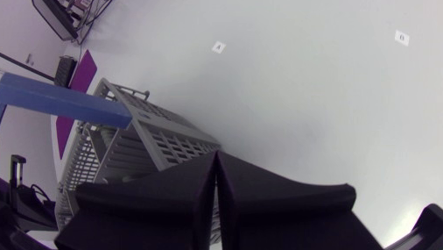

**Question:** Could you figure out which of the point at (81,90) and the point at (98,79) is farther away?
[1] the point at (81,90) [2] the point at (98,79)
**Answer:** [1] the point at (81,90)

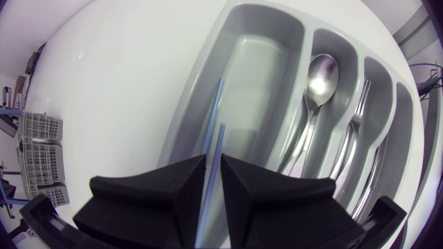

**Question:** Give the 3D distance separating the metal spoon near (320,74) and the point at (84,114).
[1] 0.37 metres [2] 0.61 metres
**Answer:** [1] 0.37 metres

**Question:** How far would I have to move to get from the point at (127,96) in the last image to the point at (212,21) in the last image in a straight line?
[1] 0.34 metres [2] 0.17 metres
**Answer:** [2] 0.17 metres

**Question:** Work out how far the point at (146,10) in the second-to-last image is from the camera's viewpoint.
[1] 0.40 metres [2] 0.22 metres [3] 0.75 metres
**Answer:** [1] 0.40 metres

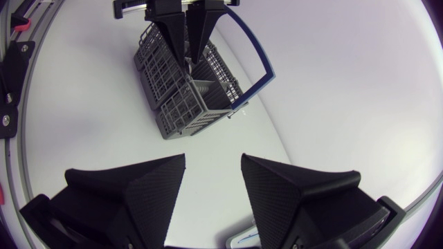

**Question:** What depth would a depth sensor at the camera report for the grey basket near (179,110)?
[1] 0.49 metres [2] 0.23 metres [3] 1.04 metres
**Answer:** [2] 0.23 metres

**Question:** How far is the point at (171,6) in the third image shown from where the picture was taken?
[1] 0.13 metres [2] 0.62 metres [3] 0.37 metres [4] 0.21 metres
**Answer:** [1] 0.13 metres

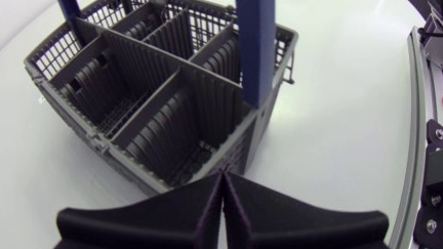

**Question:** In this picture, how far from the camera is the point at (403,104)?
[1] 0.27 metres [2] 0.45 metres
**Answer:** [1] 0.27 metres

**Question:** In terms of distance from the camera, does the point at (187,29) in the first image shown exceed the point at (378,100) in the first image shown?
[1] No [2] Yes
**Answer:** [2] Yes

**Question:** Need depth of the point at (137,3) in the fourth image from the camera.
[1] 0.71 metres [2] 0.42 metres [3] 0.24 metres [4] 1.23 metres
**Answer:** [3] 0.24 metres

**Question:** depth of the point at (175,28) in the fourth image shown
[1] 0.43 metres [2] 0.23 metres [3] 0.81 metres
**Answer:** [2] 0.23 metres

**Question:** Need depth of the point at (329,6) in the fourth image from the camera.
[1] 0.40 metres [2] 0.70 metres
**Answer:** [1] 0.40 metres

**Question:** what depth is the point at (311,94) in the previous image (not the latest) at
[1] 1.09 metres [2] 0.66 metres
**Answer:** [2] 0.66 metres

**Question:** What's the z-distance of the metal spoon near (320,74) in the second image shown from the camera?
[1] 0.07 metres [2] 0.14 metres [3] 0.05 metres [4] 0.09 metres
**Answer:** [2] 0.14 metres

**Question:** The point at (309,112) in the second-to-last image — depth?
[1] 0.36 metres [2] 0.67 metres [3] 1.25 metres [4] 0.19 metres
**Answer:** [2] 0.67 metres

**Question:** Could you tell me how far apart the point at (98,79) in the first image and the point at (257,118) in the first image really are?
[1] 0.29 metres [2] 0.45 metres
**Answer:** [2] 0.45 metres

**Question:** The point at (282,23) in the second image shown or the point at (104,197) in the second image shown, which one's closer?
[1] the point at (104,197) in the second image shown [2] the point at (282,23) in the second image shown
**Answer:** [1] the point at (104,197) in the second image shown

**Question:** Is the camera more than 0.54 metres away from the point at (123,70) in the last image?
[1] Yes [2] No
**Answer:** [2] No

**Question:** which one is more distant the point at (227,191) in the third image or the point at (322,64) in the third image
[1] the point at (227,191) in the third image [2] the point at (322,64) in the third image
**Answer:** [2] the point at (322,64) in the third image

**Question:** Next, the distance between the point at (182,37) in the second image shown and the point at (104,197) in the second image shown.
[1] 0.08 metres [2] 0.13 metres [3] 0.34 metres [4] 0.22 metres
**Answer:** [4] 0.22 metres

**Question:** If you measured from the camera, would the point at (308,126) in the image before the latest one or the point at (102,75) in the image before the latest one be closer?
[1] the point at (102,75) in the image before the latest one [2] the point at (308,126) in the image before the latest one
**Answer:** [1] the point at (102,75) in the image before the latest one

